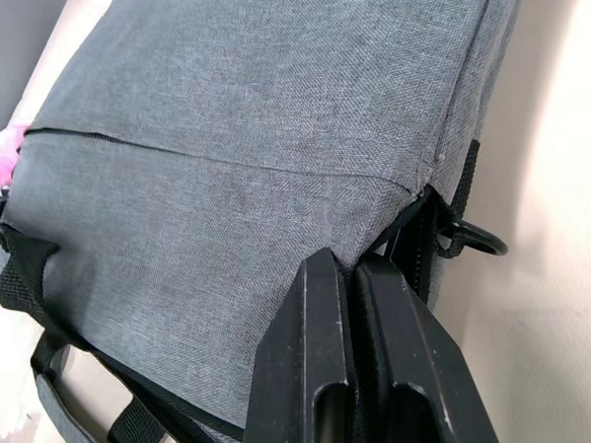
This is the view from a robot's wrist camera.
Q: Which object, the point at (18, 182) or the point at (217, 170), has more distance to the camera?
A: The point at (18, 182), it's more distant.
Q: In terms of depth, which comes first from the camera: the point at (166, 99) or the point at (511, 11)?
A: the point at (511, 11)
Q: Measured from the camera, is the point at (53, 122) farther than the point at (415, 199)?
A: yes
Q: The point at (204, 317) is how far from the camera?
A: 11.0 cm or so.
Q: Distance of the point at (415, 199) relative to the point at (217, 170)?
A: I'd say 6.2 cm.
